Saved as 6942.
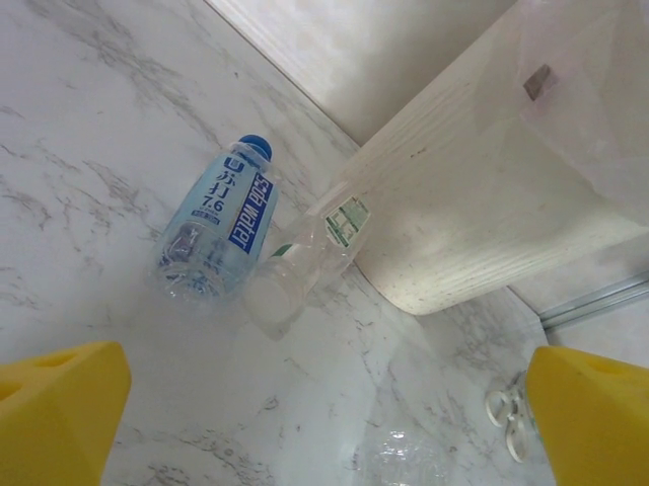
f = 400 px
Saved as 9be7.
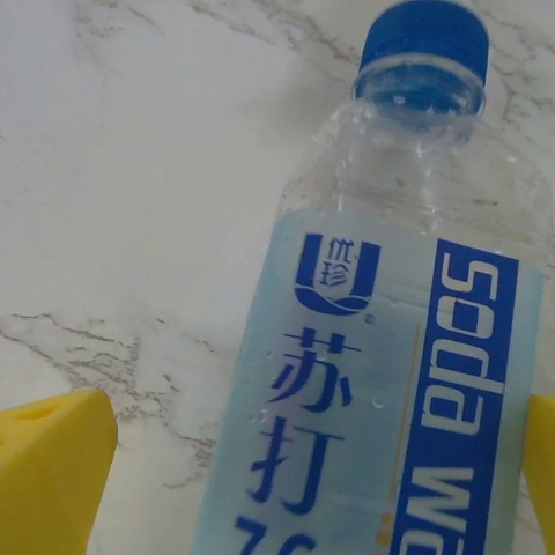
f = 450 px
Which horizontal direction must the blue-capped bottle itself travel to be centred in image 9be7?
left

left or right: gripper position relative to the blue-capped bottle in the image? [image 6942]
right

